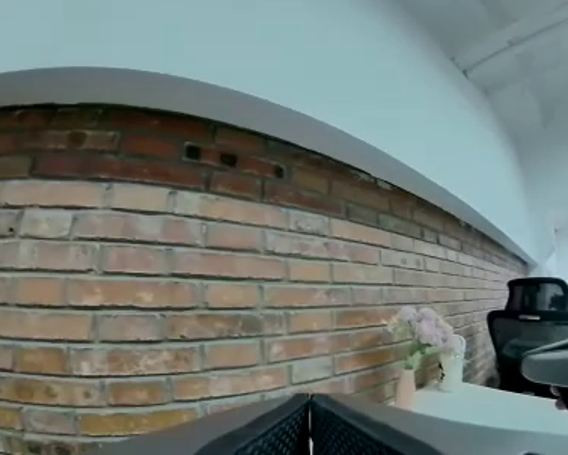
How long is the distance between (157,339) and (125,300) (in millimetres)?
87

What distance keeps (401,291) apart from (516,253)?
1.66 m

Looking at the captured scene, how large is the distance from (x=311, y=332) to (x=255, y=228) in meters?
0.26

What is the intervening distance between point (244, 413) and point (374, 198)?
0.69m

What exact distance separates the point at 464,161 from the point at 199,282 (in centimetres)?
99.2

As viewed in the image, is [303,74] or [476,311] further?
[476,311]

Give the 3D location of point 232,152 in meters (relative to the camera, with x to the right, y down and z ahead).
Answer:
(-0.112, -0.166, 0.507)

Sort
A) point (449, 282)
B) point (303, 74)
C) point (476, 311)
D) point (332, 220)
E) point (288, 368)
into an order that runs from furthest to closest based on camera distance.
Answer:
1. point (476, 311)
2. point (449, 282)
3. point (332, 220)
4. point (303, 74)
5. point (288, 368)

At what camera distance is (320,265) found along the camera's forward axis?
52.1 centimetres

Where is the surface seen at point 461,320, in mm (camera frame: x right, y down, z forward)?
(792, 375, 774)

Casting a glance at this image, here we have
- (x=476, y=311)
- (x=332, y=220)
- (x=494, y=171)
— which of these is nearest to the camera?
(x=332, y=220)

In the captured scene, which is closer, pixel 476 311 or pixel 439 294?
pixel 439 294

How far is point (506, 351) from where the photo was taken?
675mm

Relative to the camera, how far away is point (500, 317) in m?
0.71

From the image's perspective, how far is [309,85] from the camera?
0.46 metres

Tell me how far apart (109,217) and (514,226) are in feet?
6.06

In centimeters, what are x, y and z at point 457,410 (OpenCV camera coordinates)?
(46.9, 46.9, 37.6)

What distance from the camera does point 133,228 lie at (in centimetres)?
38.1

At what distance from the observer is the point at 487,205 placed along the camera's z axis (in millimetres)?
804

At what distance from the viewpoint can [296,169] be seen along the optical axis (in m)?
0.57

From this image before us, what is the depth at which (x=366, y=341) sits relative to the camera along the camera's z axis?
52.0 centimetres

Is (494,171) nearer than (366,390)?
No

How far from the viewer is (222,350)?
377mm
